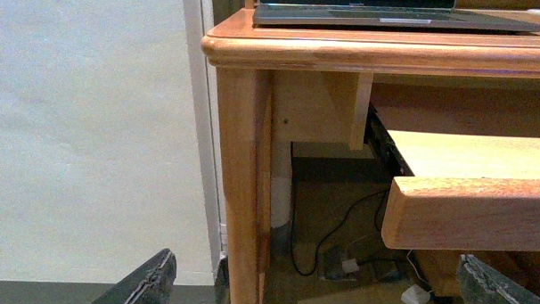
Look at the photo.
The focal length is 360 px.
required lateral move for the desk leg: left
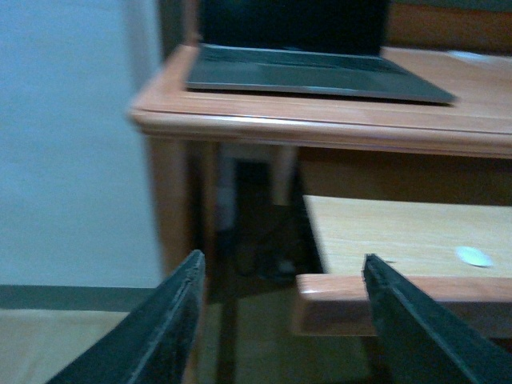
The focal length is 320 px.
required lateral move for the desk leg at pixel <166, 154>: left
